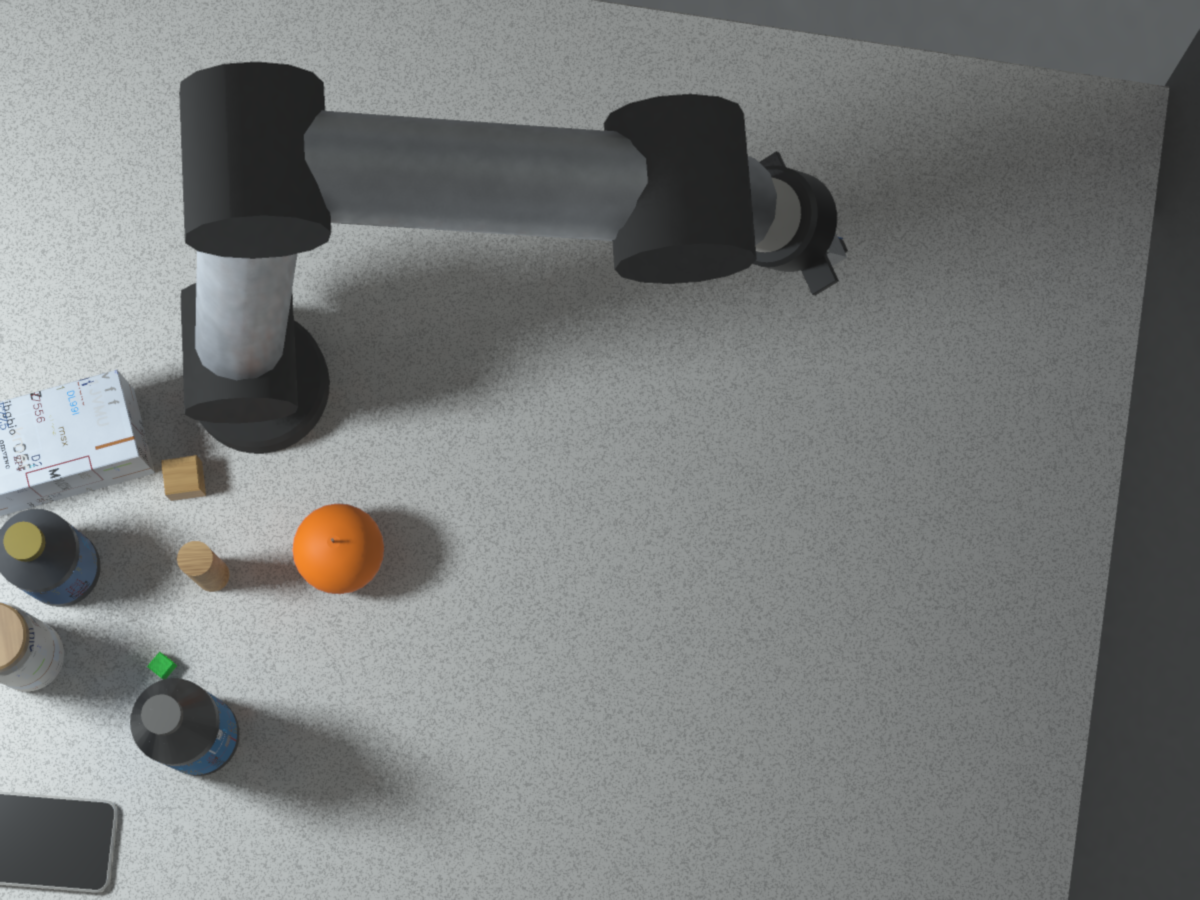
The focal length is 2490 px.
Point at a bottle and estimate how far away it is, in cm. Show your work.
Location: (48, 558)
Endpoints: (25, 591), (70, 524)
Apparent span = √((70 - 25)² + (591 - 524)²) = 81 px
True span ≈ 6.4 cm
Distance = focal length · true span / apparent span = 2490 · 6.4 / 81 = 196.7 cm
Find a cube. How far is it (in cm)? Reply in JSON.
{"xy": [162, 665], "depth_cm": 206.5}
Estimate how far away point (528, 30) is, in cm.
219.3
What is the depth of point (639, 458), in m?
2.114
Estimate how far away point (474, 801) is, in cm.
205.6
